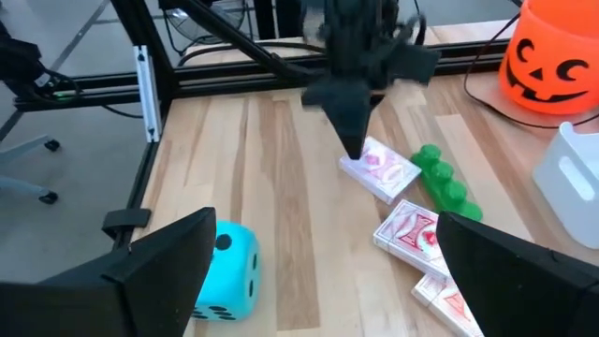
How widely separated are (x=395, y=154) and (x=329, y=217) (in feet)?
0.431

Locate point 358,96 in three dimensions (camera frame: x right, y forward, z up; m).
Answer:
(0.049, 0.256, 0.062)

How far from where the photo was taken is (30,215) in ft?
4.492

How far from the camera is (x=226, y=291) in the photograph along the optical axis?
271mm

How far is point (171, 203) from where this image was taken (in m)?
0.419

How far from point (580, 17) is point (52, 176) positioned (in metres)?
1.987

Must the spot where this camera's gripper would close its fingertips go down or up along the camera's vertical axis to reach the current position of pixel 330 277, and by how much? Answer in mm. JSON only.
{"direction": "down", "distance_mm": 104}

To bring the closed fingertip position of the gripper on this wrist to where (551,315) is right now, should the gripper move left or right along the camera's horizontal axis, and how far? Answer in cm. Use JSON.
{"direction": "right", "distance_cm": 4.3}

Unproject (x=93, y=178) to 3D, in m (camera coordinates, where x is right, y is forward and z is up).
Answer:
(-1.021, 1.489, -0.040)

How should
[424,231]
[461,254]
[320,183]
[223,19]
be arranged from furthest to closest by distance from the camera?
[223,19] > [320,183] > [424,231] > [461,254]

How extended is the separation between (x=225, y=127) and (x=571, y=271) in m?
0.489

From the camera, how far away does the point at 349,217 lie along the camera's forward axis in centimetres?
39.3

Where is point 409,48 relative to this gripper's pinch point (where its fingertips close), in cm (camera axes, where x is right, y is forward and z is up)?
(9.5, 18.3, 13.6)

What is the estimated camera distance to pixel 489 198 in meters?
0.399

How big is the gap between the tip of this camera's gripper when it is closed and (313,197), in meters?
0.305

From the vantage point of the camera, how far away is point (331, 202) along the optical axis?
0.408 metres

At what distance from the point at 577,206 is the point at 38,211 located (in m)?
1.841

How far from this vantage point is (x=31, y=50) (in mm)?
502

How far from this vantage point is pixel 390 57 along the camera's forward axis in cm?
29.8

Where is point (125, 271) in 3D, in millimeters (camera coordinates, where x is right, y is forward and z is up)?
(-35, 62, -21)

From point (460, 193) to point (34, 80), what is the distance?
701 mm

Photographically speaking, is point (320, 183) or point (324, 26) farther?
point (320, 183)

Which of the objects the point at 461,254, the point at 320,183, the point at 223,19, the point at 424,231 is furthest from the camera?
the point at 223,19

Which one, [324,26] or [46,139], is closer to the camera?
[324,26]

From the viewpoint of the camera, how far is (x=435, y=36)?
25.39 inches

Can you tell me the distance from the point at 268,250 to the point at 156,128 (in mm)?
284
